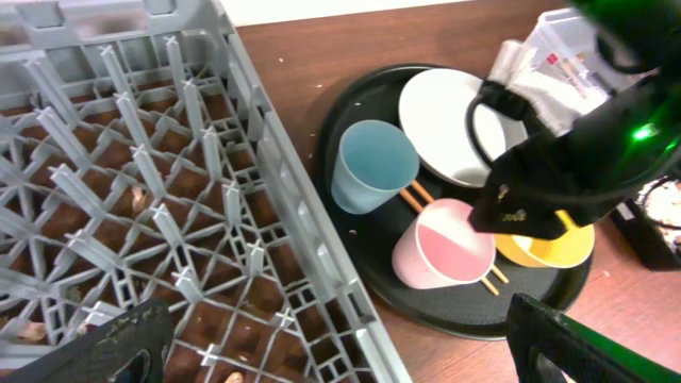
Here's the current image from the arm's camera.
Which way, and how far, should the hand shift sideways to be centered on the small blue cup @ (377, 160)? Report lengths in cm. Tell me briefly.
Around 3.8 cm to the right.

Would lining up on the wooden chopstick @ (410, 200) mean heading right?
yes

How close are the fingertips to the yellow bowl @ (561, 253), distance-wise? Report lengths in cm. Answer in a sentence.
I estimate 39.5 cm.

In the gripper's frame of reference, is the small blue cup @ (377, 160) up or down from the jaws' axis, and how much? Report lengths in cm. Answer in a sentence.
The gripper should go 5.9 cm down.

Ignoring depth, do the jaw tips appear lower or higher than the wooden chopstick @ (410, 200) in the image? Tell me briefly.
In the image, the jaw tips appear lower than the wooden chopstick @ (410, 200).

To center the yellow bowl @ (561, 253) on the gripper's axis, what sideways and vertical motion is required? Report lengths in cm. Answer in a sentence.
You'd move 25.4 cm to the right and 16.6 cm down.

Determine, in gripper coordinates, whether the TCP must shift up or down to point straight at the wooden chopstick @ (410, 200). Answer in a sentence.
It's down.

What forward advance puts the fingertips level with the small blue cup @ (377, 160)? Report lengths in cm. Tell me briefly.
Around 27.4 cm forward.

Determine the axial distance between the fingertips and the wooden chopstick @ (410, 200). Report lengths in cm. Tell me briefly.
28.6 cm ahead.

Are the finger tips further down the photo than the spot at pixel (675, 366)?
No.

